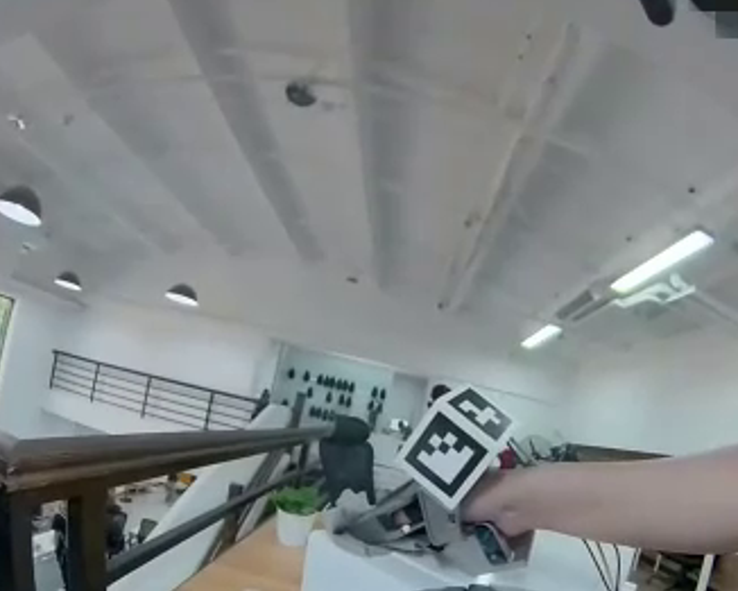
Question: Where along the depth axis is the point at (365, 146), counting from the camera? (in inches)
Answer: 137.6

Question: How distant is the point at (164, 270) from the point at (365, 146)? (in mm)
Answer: 5151

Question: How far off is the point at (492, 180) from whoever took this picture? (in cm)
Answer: 337.0

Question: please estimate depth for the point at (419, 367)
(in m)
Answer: 5.877

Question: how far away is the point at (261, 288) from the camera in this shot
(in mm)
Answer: 6680

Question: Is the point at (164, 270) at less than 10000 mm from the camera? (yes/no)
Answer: yes

